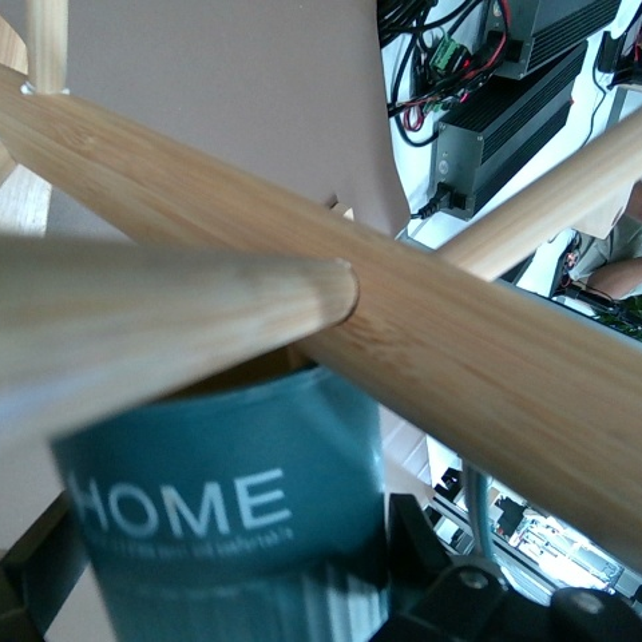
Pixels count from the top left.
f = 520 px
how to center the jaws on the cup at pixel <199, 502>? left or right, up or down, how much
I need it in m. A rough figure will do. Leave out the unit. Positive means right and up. [0.00, 0.04]
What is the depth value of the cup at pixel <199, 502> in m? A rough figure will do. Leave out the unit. 0.10
